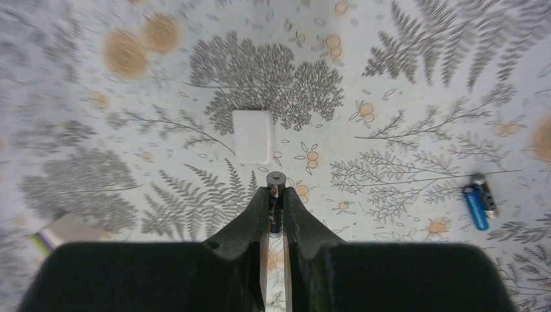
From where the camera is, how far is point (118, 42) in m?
0.241

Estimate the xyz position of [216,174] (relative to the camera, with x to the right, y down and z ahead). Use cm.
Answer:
(-6.0, 1.5, 27.7)

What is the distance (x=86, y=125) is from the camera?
10.89 inches

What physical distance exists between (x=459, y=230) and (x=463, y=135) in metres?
0.094

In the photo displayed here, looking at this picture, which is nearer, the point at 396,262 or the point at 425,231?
the point at 396,262

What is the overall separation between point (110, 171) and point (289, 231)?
0.273 meters

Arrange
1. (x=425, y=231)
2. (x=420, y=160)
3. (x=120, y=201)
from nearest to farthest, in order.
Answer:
1. (x=420, y=160)
2. (x=425, y=231)
3. (x=120, y=201)

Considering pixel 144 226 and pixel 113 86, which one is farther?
pixel 144 226

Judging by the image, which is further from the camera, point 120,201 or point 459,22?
point 120,201

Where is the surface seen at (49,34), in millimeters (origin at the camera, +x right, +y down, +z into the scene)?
(-203, -111, 247)

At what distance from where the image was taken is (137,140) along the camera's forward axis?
0.275m

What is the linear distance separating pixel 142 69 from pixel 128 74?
1.5cm

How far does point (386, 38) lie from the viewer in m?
0.210

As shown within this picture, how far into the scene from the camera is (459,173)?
24.1cm

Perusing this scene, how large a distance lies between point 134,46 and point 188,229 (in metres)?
0.189

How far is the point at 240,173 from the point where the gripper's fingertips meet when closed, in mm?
128

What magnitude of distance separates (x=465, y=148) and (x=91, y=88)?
33.8 cm

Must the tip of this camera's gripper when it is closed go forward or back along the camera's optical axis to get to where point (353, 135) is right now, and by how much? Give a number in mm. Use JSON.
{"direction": "forward", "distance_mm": 93}

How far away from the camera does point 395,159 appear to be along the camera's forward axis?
245 mm

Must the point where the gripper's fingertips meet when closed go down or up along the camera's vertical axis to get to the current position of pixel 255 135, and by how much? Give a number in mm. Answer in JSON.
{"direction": "up", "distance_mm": 39}

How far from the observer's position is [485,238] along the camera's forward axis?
0.261 m

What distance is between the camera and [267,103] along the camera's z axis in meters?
0.242

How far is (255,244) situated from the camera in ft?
0.251

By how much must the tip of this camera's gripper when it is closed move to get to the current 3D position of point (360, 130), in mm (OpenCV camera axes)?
(71, -42, 90)

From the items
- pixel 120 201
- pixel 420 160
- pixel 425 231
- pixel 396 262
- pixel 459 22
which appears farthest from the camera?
pixel 120 201

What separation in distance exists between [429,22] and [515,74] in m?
0.076

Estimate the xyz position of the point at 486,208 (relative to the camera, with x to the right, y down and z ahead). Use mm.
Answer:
(182, 43, 243)
